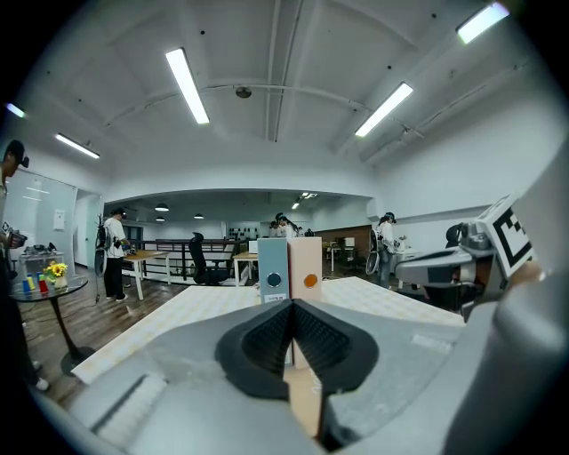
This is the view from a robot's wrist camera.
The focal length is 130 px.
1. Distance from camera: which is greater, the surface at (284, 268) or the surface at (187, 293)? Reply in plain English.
That's the surface at (187, 293).
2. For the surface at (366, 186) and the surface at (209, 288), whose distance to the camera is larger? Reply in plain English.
It's the surface at (366, 186).
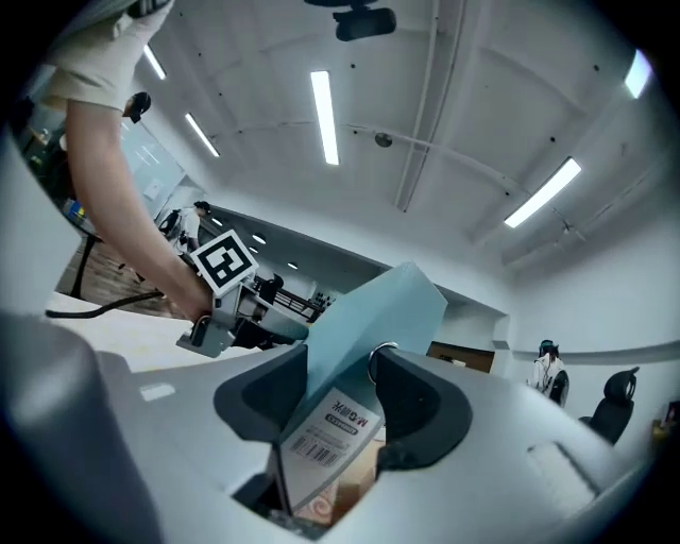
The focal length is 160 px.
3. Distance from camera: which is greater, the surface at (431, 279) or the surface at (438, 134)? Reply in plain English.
That's the surface at (431, 279).
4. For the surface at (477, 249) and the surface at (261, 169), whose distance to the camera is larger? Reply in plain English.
It's the surface at (261, 169).
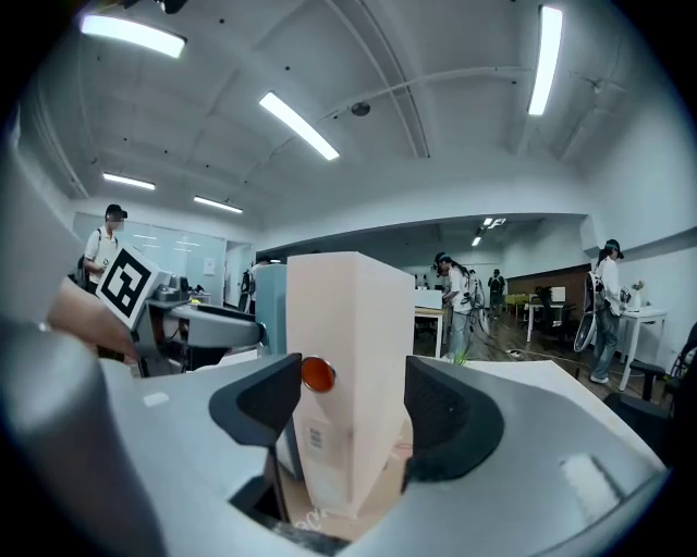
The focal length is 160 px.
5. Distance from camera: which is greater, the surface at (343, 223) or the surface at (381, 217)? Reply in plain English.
That's the surface at (343, 223).
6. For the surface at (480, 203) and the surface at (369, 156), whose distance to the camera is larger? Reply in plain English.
It's the surface at (369, 156).
